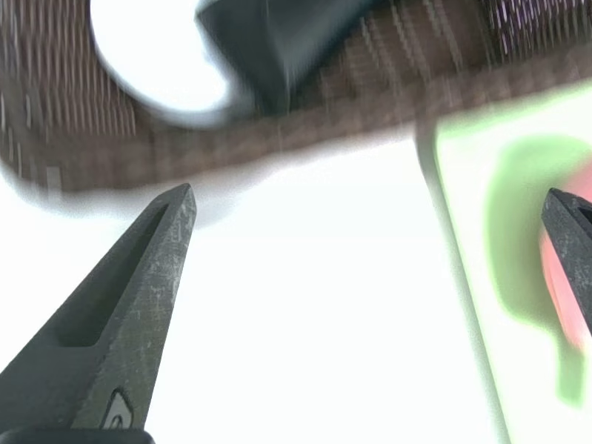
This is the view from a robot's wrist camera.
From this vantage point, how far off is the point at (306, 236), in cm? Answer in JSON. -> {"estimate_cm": 29.5}
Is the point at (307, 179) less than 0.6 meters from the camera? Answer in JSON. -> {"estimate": true}
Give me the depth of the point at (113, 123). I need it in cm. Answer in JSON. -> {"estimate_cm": 27.4}
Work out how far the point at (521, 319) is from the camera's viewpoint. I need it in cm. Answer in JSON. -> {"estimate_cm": 28.4}
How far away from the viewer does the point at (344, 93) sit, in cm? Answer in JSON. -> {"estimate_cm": 29.5}
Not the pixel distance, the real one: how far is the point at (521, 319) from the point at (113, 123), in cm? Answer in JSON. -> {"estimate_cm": 26.6}
